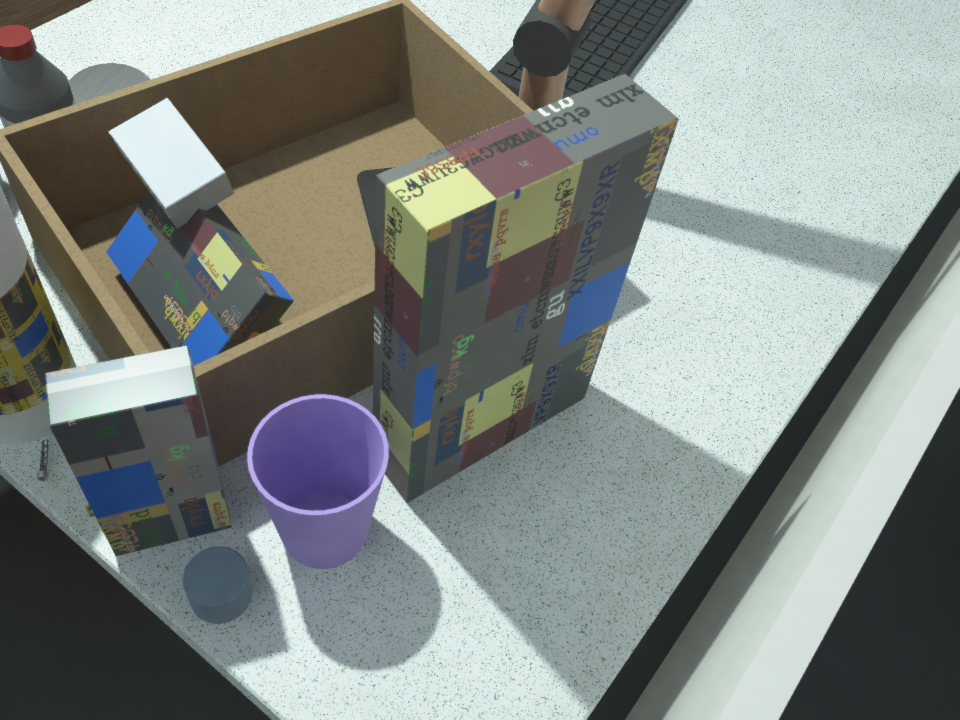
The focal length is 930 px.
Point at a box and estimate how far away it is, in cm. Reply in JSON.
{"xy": [140, 448], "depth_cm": 56.8}
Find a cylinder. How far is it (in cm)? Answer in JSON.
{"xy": [217, 585], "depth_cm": 62.3}
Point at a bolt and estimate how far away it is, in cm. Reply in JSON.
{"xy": [43, 461], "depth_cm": 69.5}
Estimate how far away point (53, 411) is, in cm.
52.8
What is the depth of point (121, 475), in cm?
58.5
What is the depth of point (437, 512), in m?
0.709
